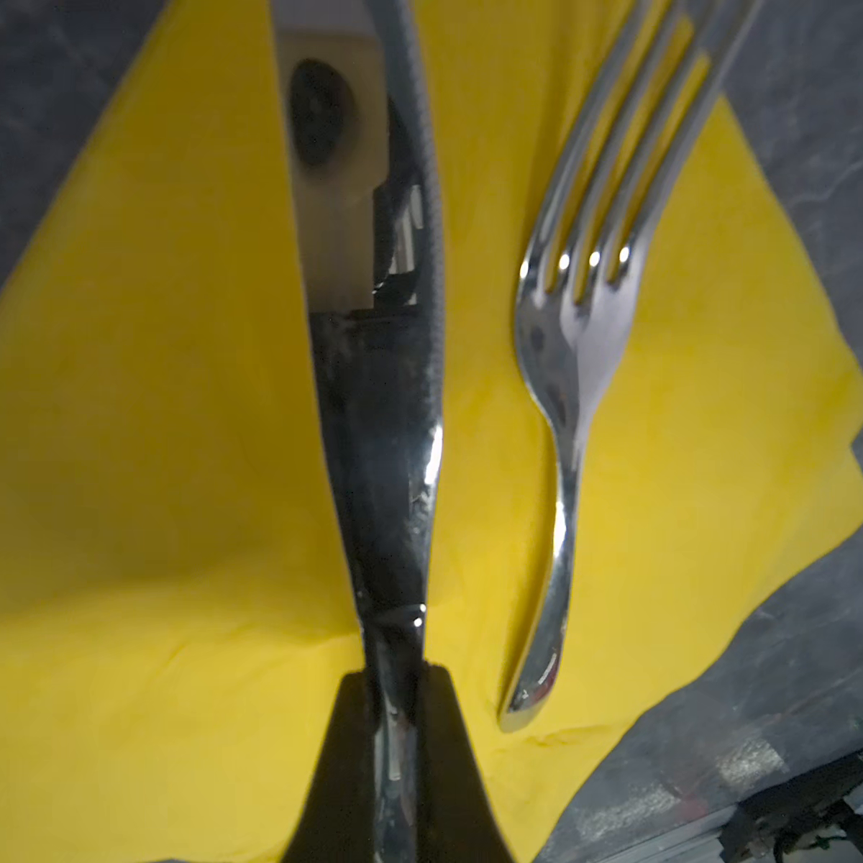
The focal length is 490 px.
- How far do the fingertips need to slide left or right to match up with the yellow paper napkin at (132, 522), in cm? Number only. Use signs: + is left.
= 4.1
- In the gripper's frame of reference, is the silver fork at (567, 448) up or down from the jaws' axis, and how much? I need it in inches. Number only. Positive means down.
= -1.6
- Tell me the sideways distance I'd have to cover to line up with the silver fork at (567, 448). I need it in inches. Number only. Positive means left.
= -1.4
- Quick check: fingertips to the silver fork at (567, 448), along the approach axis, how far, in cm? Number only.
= 2.0
